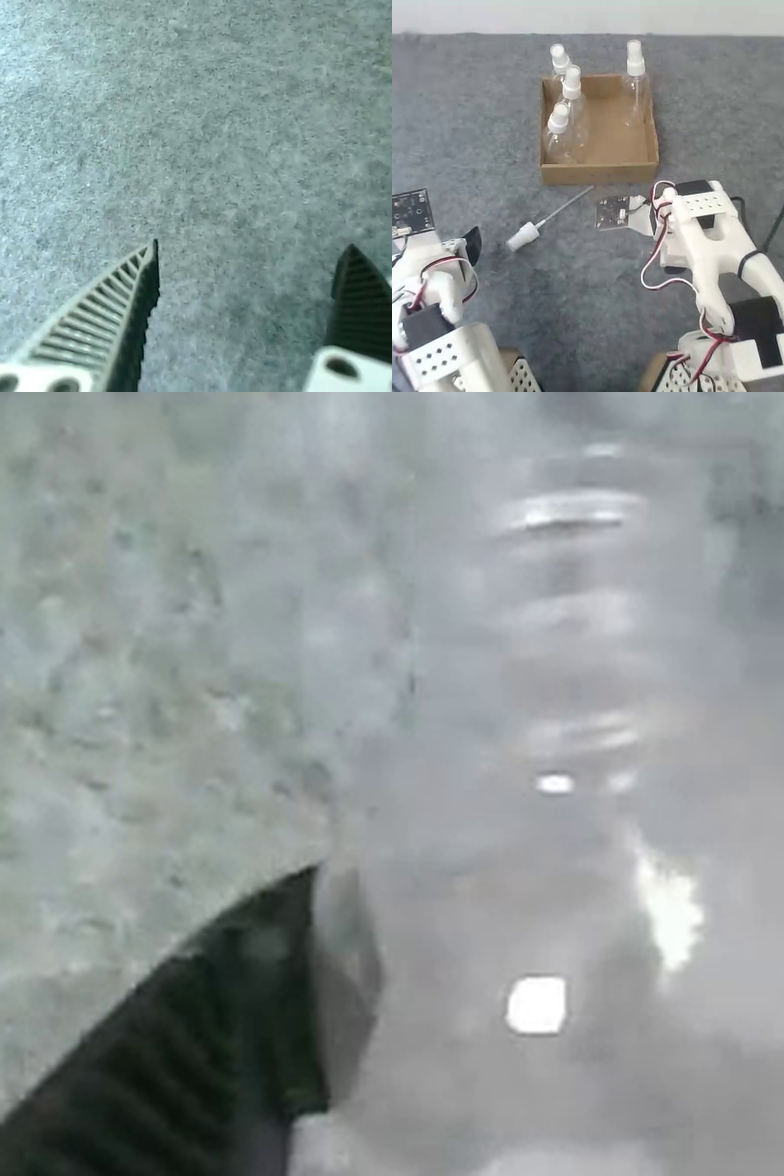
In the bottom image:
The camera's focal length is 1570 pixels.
depth at point 520,679:
12.0 cm
measured distance point 656,934 to point 517,1020:
1.4 cm
point 694,721 depth:
11.7 cm
estimated depth of point 287,445:
12.0 cm
lens-to-point 517,1020 distance:
13.0 cm
estimated depth of point 155,529:
12.6 cm
point 656,934 distance to camera:
12.4 cm
